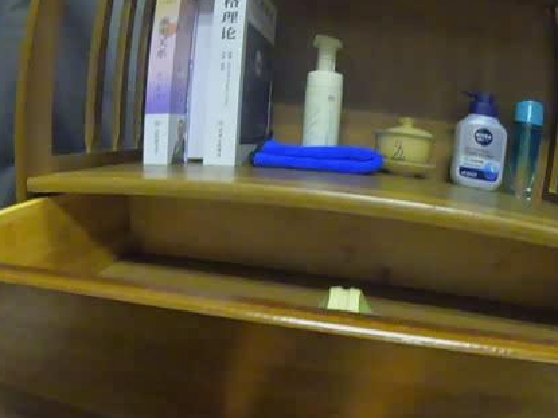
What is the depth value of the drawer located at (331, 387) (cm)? The camera is 11.9 centimetres from the drawer located at (331, 387).
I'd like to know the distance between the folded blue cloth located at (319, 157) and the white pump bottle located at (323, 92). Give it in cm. About 11.0 centimetres, straight-line.
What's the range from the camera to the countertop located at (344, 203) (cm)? Around 28.2 centimetres.
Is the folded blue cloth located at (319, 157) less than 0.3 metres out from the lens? No
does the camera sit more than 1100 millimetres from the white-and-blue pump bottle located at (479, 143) No
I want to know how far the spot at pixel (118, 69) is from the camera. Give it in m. 0.451 metres, roughly.
